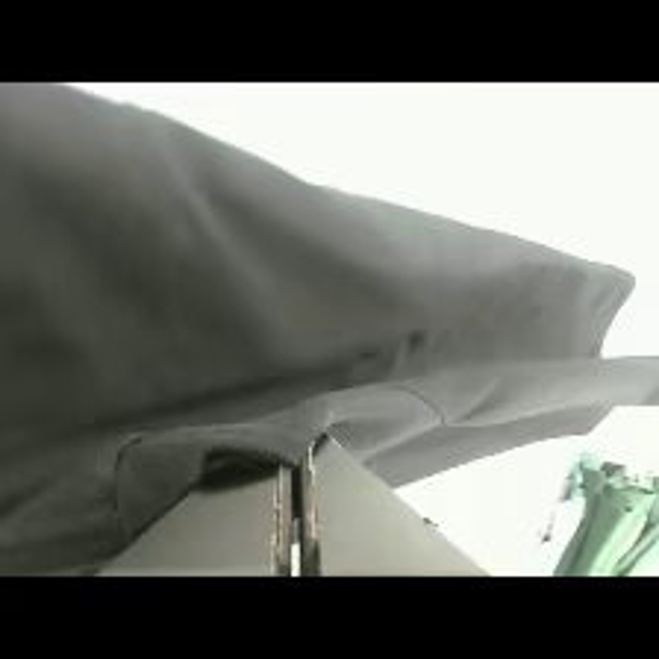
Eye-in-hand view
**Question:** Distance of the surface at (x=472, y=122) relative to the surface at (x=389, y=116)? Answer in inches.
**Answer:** Close to 2.9 in.

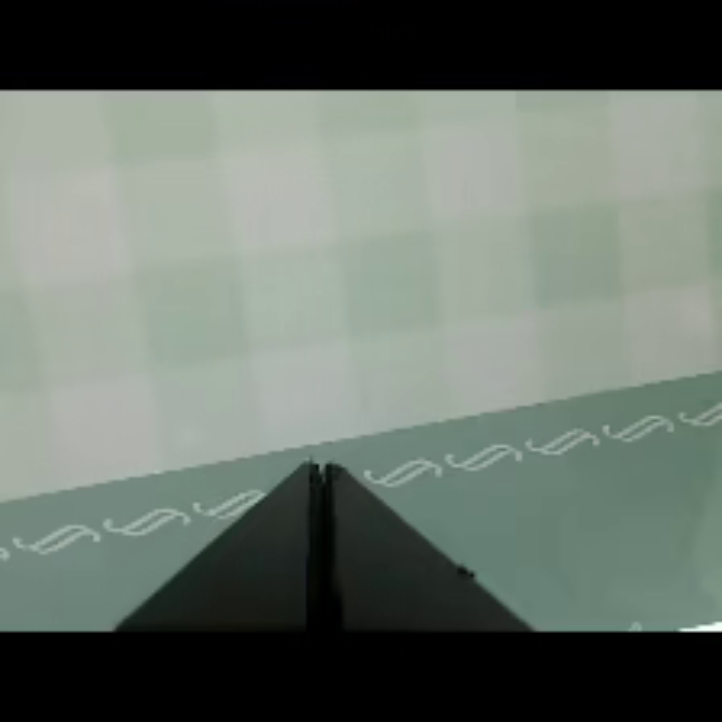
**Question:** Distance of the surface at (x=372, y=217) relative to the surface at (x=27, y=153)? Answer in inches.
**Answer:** Close to 5.2 in.

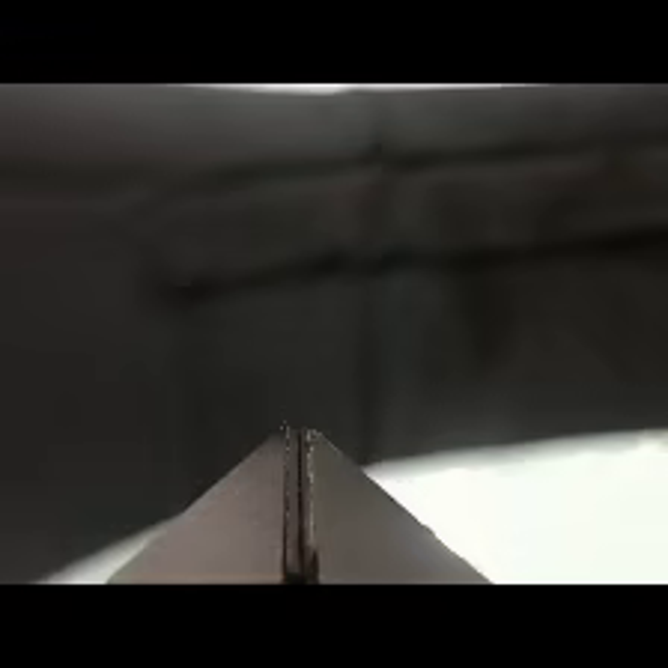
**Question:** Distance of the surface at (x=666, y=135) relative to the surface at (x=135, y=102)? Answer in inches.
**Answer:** Close to 9.1 in.

